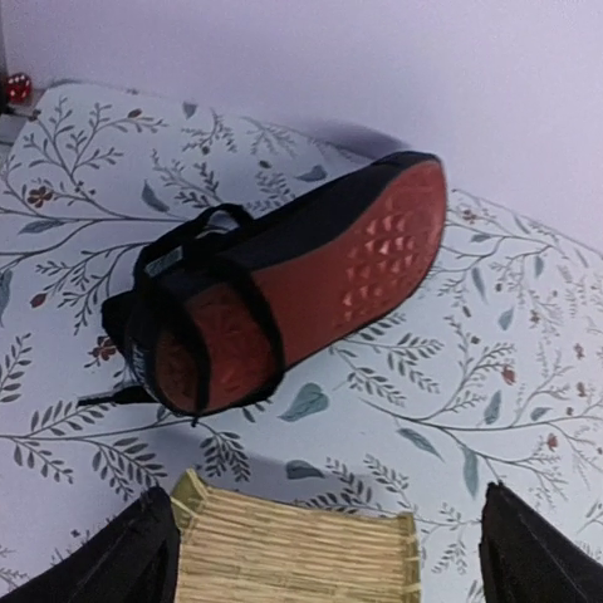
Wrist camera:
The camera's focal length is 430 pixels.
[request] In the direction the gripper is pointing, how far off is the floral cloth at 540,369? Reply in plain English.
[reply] About 0.215 m along the axis.
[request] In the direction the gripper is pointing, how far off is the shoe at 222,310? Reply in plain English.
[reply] About 0.092 m along the axis.
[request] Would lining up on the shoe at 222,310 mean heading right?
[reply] nope
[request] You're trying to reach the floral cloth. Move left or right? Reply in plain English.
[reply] Right, as far as I can tell.
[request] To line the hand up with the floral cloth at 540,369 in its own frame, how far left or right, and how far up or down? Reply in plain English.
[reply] Shift 0.184 m right and 0.116 m down.
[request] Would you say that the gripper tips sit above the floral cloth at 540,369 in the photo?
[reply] Nope.
